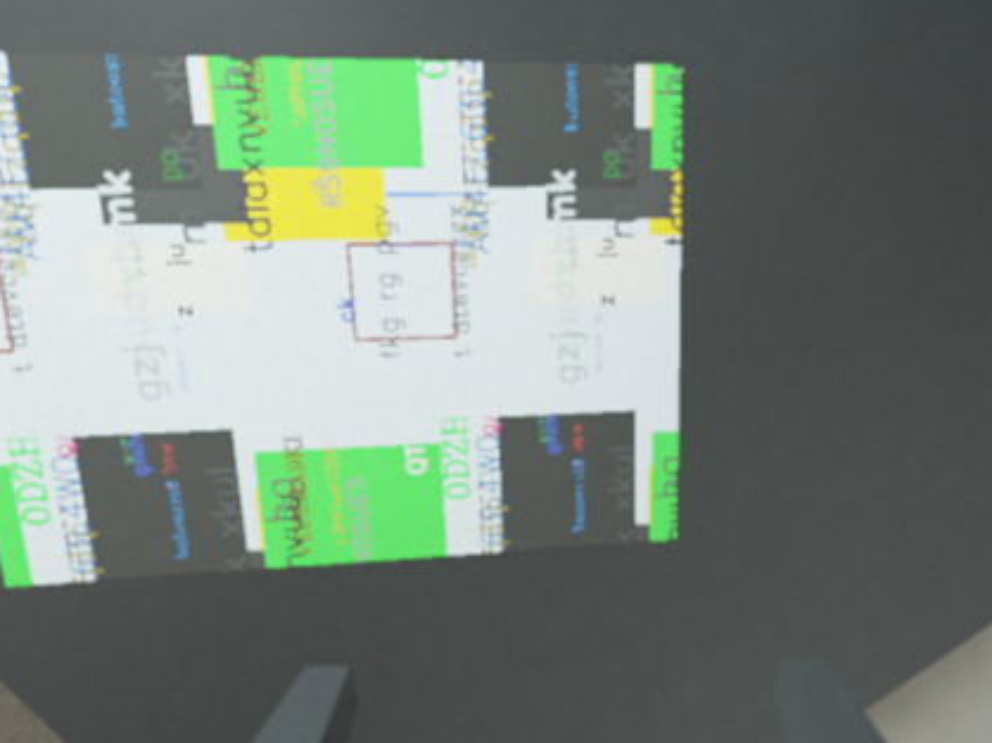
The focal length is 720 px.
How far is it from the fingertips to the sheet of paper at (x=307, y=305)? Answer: 241 mm.
